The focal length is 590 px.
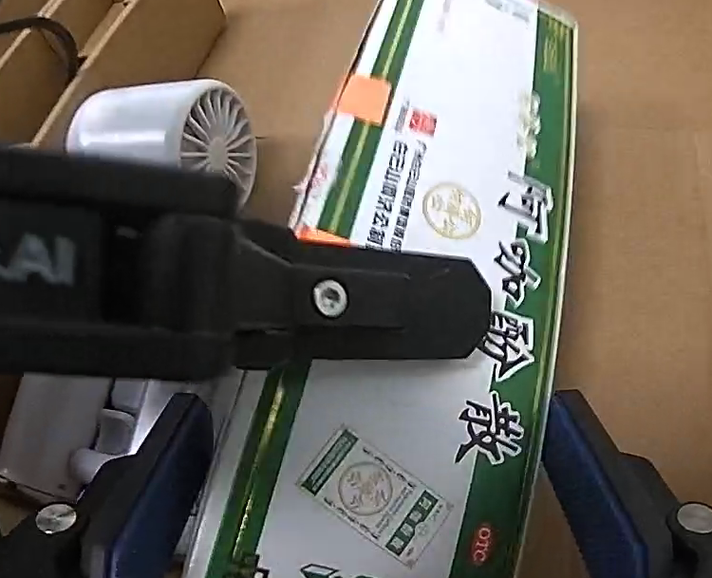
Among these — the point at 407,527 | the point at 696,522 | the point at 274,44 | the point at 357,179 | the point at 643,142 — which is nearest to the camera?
the point at 696,522

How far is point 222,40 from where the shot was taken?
286mm

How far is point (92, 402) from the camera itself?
0.16 m

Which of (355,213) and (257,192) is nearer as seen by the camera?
(355,213)

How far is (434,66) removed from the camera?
0.458ft

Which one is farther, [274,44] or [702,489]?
[274,44]

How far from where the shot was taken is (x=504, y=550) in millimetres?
106

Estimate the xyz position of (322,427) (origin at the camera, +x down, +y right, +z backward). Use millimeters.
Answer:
(25, -6, -103)

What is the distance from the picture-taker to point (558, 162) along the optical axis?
142 mm

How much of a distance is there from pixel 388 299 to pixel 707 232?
12.1 centimetres

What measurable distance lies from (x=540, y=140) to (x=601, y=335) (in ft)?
0.18

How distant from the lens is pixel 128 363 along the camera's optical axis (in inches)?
2.38

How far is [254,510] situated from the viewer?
0.10 m

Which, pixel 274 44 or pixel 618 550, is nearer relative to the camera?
pixel 618 550

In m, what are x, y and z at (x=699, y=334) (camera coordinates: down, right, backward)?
(0.014, 0.095, -0.143)

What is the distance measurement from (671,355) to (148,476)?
0.13 metres

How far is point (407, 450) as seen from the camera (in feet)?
0.34

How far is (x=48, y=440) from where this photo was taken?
0.510 feet

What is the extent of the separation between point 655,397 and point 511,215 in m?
0.06

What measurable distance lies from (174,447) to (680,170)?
0.17 metres

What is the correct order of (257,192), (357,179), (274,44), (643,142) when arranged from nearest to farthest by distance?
(357,179)
(643,142)
(257,192)
(274,44)

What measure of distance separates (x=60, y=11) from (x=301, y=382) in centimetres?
25.5

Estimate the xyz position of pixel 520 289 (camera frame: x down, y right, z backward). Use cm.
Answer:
(0.0, 3.6, -12.5)
